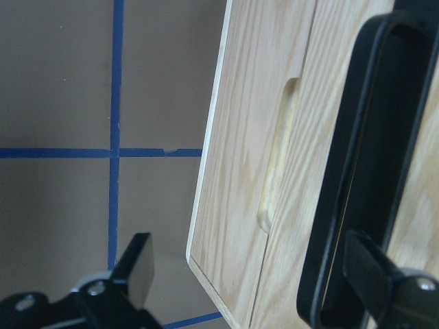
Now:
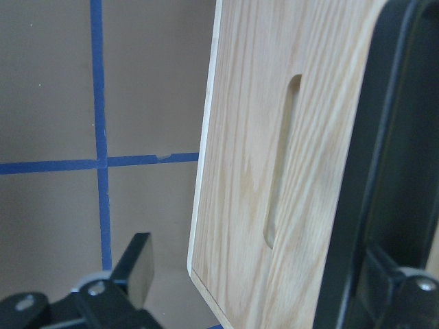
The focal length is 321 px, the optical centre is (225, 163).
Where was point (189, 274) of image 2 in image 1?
[187, 262]
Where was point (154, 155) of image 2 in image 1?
[162, 149]
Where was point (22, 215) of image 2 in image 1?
[40, 196]
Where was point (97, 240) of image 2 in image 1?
[105, 224]
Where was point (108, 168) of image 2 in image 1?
[120, 158]
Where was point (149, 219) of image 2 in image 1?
[154, 208]
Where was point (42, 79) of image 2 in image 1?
[67, 75]
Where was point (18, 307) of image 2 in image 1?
on the gripper
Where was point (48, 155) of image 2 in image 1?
[67, 143]
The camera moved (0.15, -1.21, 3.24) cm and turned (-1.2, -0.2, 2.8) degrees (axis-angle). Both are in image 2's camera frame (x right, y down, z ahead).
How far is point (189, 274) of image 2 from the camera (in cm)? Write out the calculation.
In image 1: (187, 262)
Lens distortion: small
Corrected for the turn = (187, 262) rotated by (1.2, 0.2, -2.8) degrees = (193, 256)
Shift in y = 256 - 274 = -18 px
Pixels from centre = 256 - 163 = 93 px
Depth = (focal length * move down - pixels from centre * move ahead) / shift = (321 * (-1.21) - 93 * 3.24) / (-18) = (-388.41 - 301.32) / (-18) = -689.73 / (-18) = 38.3 cm
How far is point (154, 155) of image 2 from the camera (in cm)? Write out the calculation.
In image 1: (162, 149)
Lens distortion: small
Corrected for the turn = (162, 149) rotated by (1.2, 0.2, -2.8) degrees = (162, 145)
Shift in y = 145 - 155 = -10 px
Pixels from centre = 145 - 163 = -18 px
Depth = (focal length * move down - pixels from centre * move ahead) / shift = (321 * (-1.21) - (-18) * 3.24) / (-10) = (-388.41 - (-58.32)) / (-10) = -330.09 / (-10) = 33.0 cm
